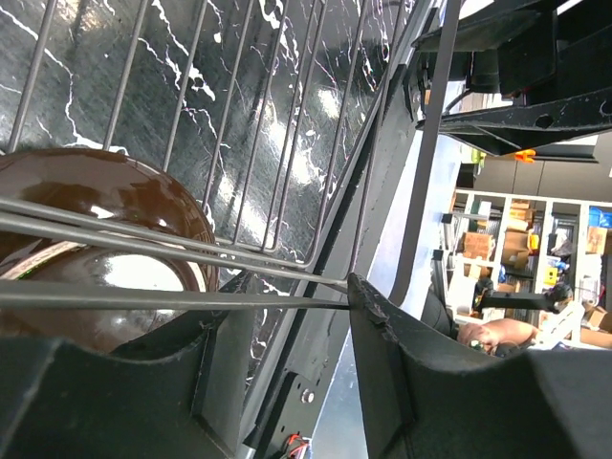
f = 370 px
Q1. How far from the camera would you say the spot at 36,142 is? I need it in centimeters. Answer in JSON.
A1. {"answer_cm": 14.7}

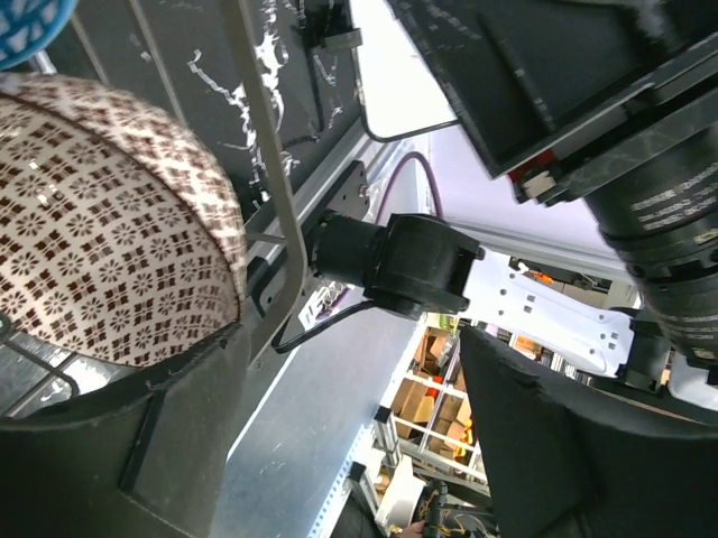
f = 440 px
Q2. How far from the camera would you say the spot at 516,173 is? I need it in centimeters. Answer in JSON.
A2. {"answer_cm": 16.7}

